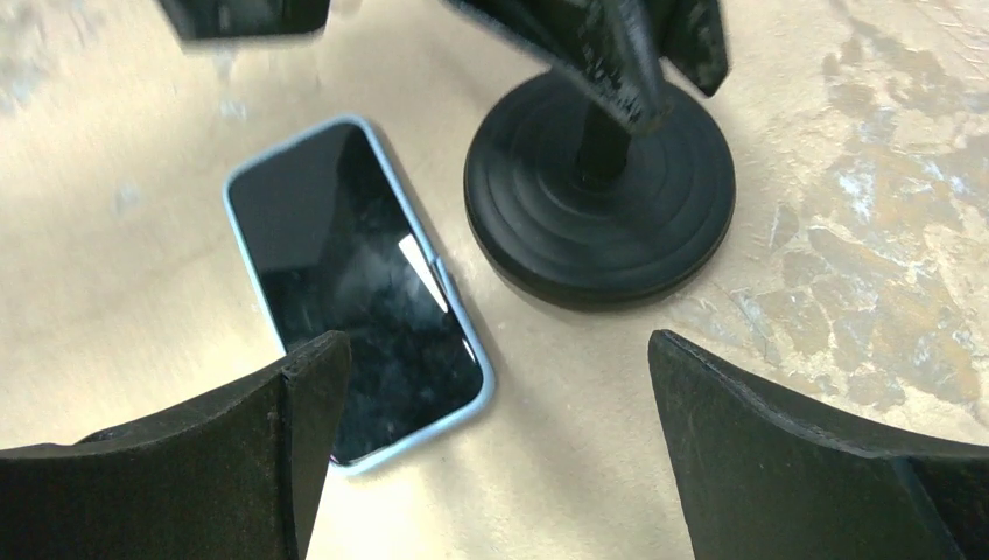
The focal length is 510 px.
<question>How distant is the black stand at (598,204) from the gripper fingertips?</question>
<answer>Close to 8.3 centimeters.</answer>
<question>What depth does the camera see the phone stand at (598,174) at?</question>
<answer>About 20.4 centimeters from the camera.</answer>
<question>Left/right offset of the phone stand at (598,174) with respect to the end effector?</question>
<answer>4.0 centimeters to the right.</answer>
